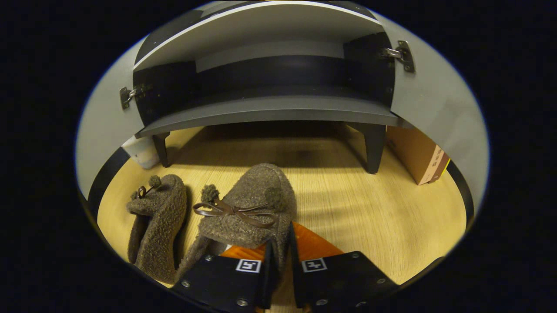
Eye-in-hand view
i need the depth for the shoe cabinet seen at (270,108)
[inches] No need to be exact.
Maybe 6 inches.
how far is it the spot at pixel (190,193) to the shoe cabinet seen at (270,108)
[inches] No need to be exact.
I get 8 inches.
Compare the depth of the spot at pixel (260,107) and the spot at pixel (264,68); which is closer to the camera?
Closer: the spot at pixel (260,107)
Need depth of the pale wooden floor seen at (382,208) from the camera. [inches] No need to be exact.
It's roughly 6 inches from the lens.
